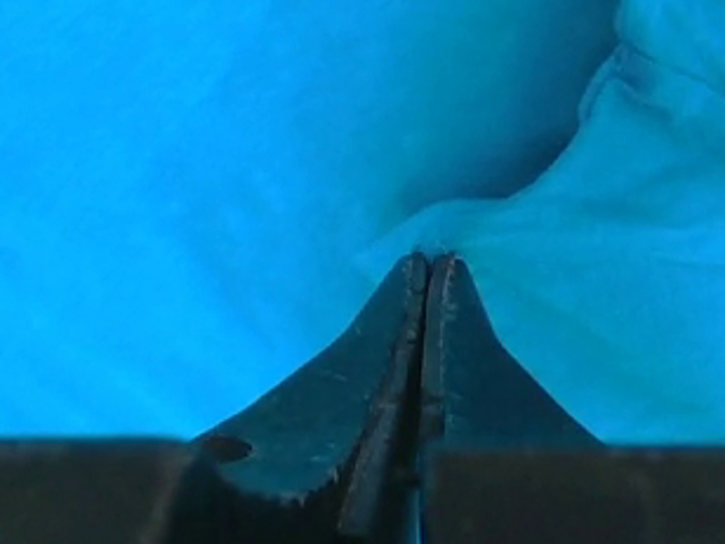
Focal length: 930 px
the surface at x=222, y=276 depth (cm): 19
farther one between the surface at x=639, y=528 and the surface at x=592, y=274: surface at x=592, y=274
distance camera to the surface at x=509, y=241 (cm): 19
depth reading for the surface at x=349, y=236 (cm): 19
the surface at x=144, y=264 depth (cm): 19
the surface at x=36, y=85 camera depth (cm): 17
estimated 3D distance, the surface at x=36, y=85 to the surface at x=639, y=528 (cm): 16
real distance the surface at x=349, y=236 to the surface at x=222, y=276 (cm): 3
